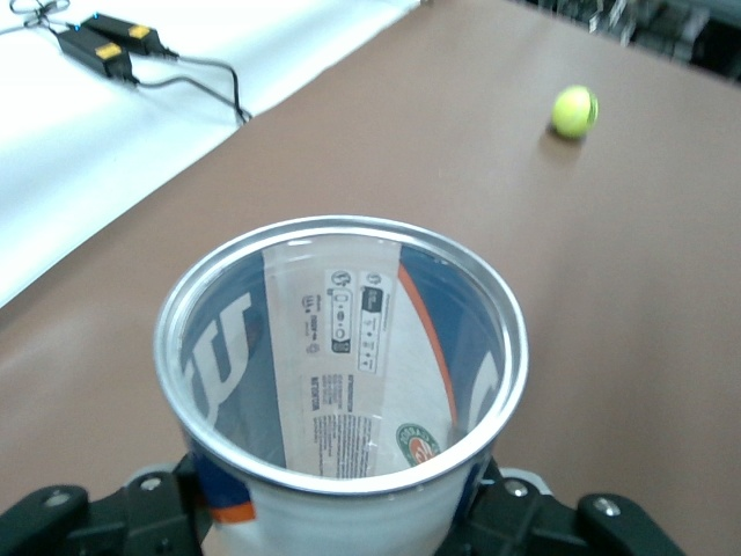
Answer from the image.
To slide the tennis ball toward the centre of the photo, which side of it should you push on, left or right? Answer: Right.
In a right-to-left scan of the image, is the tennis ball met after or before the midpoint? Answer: Before.
